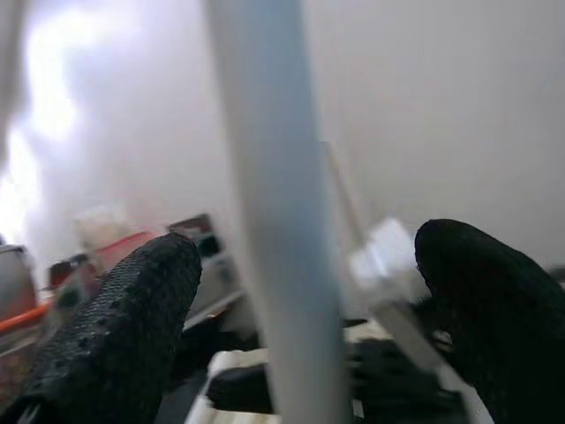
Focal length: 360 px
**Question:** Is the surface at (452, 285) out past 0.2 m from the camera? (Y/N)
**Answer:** N

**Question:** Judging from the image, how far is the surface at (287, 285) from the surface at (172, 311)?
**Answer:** It's about 0.031 m.

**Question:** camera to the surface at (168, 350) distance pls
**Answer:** 0.074 m from the camera.

